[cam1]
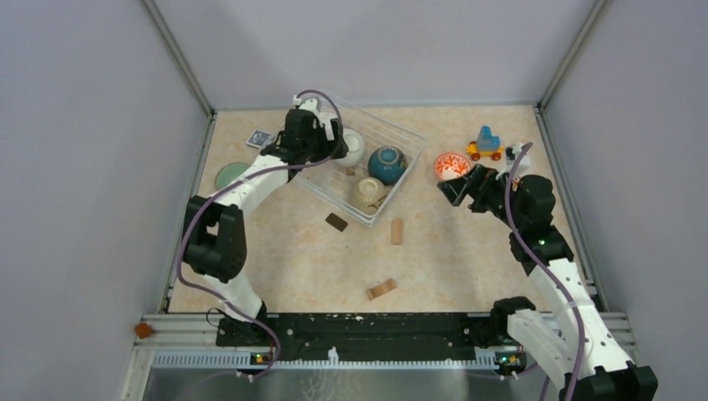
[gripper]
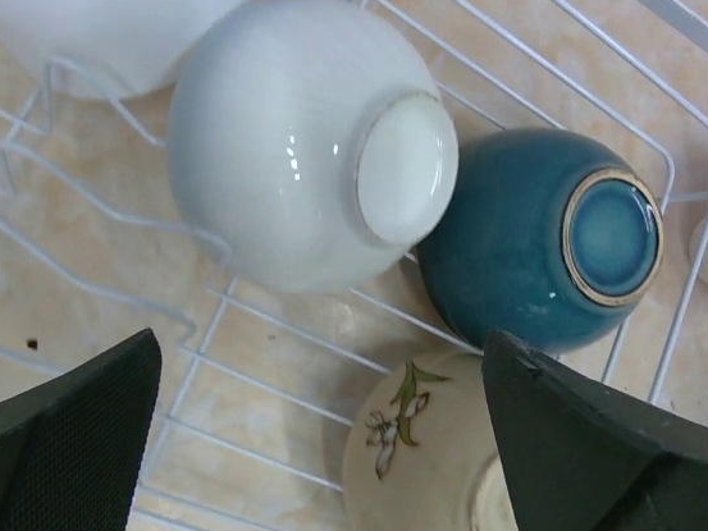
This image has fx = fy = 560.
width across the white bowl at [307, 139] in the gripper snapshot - 10.4 centimeters
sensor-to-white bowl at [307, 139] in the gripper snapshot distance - 17.4 centimeters
